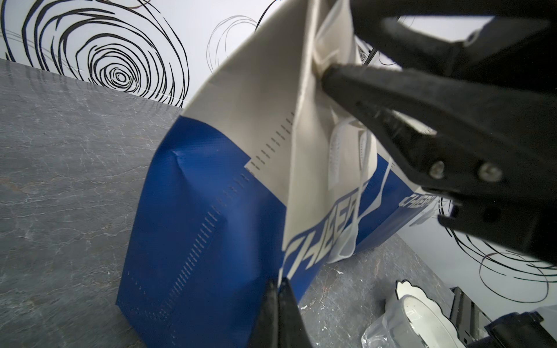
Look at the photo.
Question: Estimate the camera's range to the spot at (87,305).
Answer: 17.3 cm

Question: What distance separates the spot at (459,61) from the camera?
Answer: 9.1 cm

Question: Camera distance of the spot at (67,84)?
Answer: 36.9 cm

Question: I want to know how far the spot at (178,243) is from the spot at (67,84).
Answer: 46.5 cm

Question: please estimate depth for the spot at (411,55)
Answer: 8.7 cm

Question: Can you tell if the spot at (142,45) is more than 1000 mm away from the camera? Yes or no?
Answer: no

